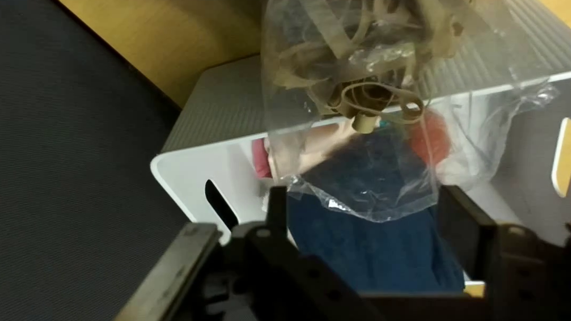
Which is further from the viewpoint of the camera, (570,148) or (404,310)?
(570,148)

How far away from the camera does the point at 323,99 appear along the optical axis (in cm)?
26.6

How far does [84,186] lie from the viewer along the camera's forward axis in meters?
0.42

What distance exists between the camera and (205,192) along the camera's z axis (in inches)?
18.08

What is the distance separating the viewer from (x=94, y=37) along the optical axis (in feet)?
1.53

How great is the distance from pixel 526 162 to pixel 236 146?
36.8 centimetres

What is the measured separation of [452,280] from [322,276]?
0.41 metres

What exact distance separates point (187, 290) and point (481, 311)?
0.227 ft

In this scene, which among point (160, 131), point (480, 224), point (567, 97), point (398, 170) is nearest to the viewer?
point (480, 224)

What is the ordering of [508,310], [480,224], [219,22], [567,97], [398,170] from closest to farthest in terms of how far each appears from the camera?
[508,310]
[480,224]
[398,170]
[567,97]
[219,22]

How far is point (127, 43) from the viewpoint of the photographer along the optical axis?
456 mm

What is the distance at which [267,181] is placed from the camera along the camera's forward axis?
580mm

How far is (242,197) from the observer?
534 mm

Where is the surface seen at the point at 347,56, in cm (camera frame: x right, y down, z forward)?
(3.8, -6.3, 23.7)

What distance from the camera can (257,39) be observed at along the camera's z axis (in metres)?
0.43

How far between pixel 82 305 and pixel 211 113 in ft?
0.74

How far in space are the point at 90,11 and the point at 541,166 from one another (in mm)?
527

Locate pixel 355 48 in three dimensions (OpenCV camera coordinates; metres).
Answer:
(0.043, -0.068, 0.236)

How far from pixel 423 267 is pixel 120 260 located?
338 mm

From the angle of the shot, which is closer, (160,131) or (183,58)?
(183,58)

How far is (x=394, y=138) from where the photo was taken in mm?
273

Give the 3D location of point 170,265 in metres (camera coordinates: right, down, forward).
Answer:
(-0.031, 0.028, 0.106)

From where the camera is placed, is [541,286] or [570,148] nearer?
[541,286]
